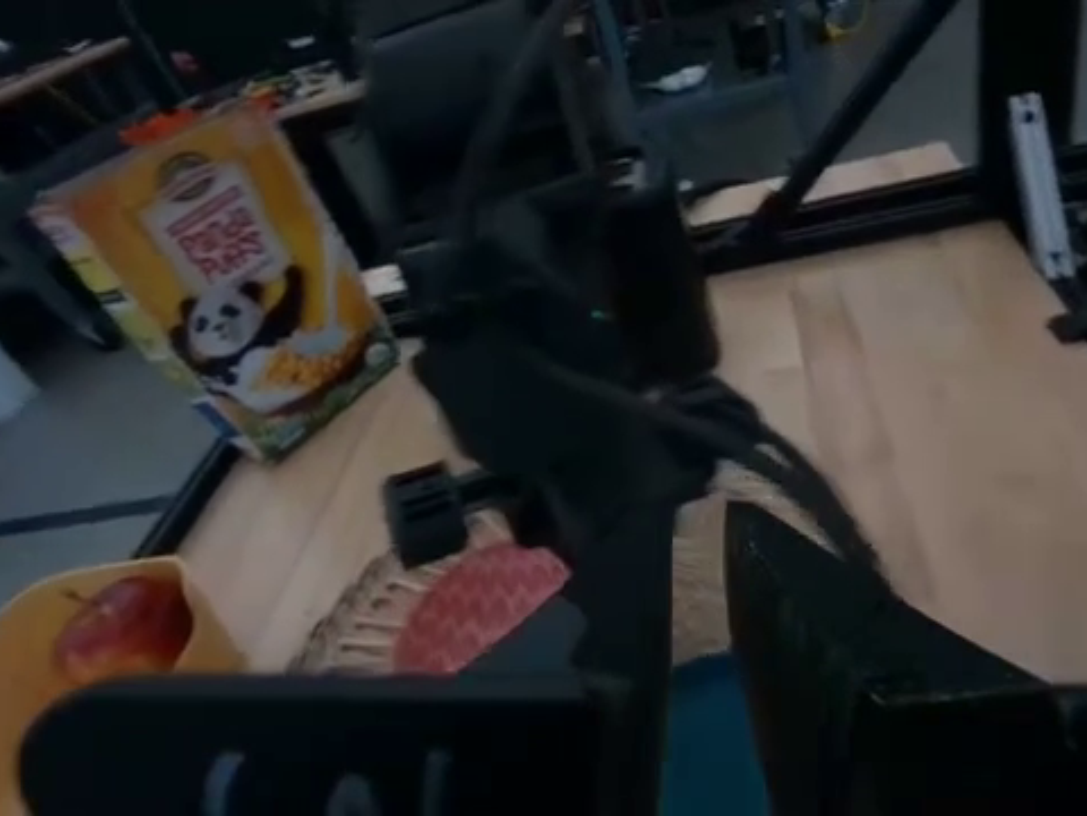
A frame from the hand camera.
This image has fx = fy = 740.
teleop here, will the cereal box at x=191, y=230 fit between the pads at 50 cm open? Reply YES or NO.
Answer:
YES.
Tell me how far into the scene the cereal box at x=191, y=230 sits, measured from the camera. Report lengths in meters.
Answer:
0.57
